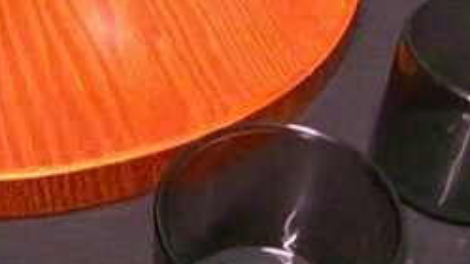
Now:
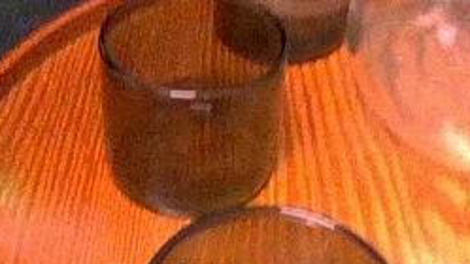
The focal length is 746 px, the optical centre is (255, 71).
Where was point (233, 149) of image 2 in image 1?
out of view
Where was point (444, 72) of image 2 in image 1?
out of view
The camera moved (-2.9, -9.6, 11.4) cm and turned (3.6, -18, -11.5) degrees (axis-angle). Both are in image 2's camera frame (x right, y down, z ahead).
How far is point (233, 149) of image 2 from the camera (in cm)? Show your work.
In image 1: out of view, so can't triangulate
Depth ~ 26.3 cm
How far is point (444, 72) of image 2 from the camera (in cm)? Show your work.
In image 1: out of view, so can't triangulate
Depth ~ 28.3 cm
